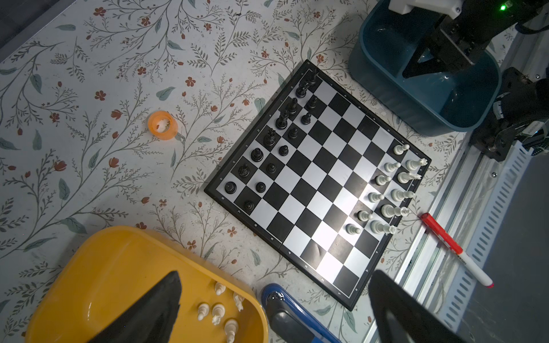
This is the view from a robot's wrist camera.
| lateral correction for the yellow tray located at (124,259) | left |
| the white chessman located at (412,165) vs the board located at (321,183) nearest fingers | the board |
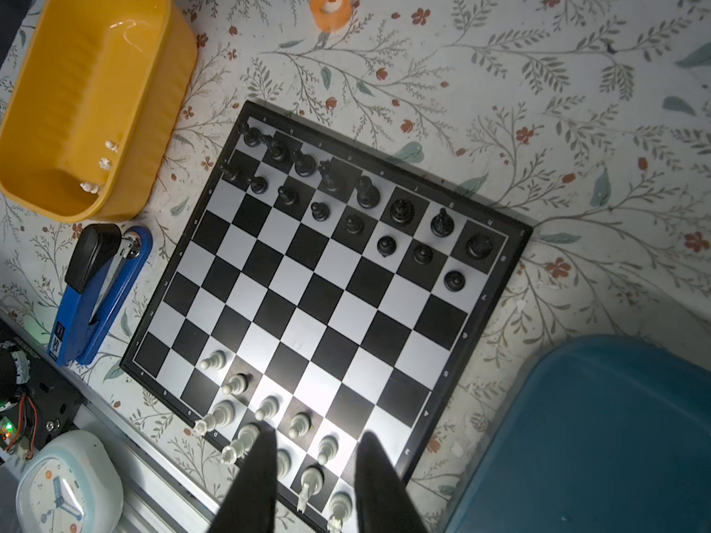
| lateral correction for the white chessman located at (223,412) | left |
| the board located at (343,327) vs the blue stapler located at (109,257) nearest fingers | the board |
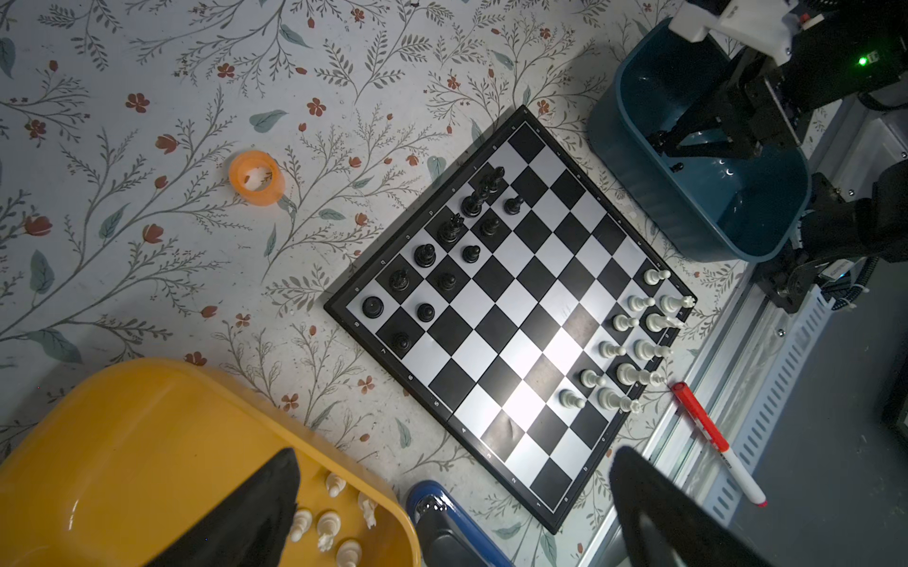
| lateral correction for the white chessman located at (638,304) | right |
